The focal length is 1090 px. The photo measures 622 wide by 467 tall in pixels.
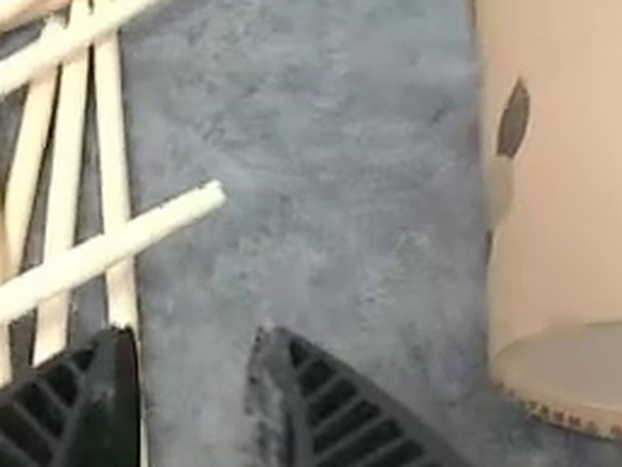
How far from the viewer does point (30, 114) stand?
0.732 feet

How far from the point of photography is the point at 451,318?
0.695 feet

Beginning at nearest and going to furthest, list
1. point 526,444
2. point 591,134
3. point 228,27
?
1. point 591,134
2. point 526,444
3. point 228,27

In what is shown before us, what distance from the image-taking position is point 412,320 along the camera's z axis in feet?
0.691

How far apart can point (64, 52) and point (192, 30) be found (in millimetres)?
30

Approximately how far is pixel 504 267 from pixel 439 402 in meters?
0.035

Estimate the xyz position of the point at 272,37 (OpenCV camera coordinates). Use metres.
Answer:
(-0.009, -0.044, 0.243)

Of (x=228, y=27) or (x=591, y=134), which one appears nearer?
(x=591, y=134)

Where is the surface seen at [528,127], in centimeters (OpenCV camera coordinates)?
(3.5, -1.8, 18.1)

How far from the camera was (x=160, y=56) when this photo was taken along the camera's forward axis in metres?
0.237

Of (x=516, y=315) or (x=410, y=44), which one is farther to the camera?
(x=410, y=44)

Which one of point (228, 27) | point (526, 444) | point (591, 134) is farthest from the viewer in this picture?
point (228, 27)

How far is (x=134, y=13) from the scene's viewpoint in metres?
0.241

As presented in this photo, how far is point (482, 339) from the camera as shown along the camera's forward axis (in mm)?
210

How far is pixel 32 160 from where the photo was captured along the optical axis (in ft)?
0.715

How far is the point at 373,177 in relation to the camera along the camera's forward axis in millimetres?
226

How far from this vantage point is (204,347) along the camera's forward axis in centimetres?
20.4

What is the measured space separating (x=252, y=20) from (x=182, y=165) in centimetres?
4.3

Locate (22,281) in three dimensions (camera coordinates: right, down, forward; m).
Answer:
(-0.052, 0.009, 0.195)

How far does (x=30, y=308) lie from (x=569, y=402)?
0.095m

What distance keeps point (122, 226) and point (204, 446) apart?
0.046 m

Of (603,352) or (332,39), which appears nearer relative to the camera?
(603,352)

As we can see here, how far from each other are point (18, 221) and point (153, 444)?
52mm
